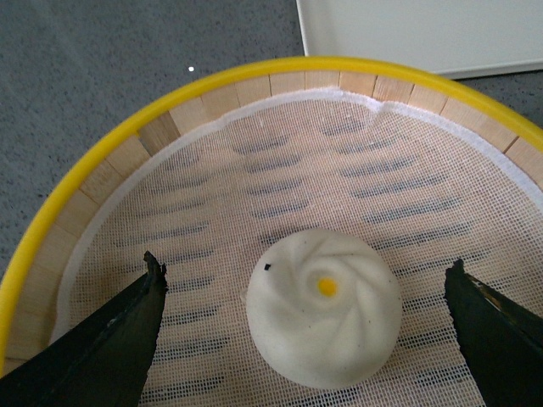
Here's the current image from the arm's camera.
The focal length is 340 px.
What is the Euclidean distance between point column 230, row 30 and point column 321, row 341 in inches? 10.3 inches.
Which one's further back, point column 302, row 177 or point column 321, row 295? Point column 302, row 177.
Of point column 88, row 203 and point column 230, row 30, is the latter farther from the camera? Yes.
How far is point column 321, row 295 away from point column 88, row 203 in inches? 4.1 inches.
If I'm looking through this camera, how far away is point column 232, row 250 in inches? 6.0 inches.
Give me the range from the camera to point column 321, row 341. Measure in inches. 4.1 inches.
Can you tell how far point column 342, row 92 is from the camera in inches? 6.4 inches.
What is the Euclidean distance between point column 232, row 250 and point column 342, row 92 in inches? 3.6 inches.
